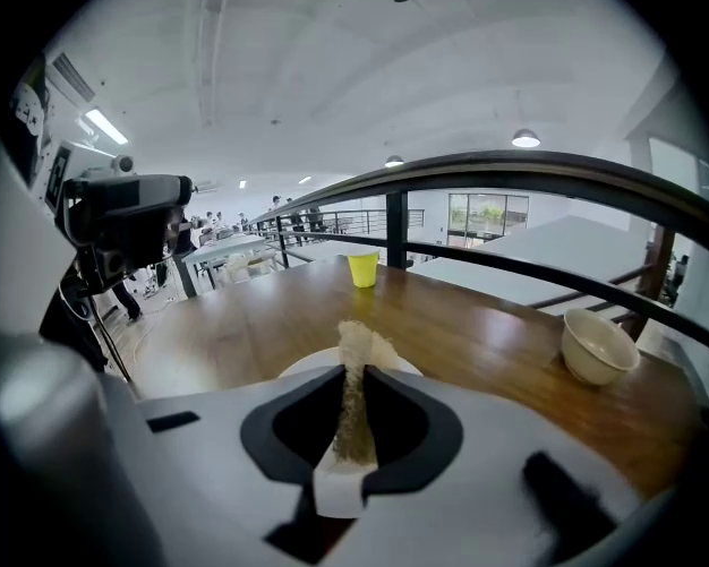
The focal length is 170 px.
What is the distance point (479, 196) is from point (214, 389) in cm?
657.7

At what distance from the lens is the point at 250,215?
4.529 metres

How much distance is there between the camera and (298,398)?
2.55 inches

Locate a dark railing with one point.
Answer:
(523, 168)

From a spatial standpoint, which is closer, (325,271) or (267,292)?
(267,292)

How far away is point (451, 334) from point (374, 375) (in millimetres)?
166

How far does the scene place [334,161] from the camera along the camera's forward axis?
13.875 feet

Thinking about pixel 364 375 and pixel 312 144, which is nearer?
pixel 364 375

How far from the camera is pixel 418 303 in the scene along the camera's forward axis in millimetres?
290

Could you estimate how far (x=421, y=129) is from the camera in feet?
11.320

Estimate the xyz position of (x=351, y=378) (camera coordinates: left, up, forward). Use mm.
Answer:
(2, -62, 102)

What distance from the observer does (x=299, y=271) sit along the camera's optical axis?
0.525m

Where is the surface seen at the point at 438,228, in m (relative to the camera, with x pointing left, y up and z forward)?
(-2.996, 1.979, 5.519)

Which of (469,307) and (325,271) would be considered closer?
(469,307)

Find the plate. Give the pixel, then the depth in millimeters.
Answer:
(299, 364), 172 millimeters

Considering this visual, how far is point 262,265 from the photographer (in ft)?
4.000

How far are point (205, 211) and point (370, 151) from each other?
17.852ft

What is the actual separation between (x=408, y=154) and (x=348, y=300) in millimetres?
5902

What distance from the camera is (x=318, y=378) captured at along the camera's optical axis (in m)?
0.088
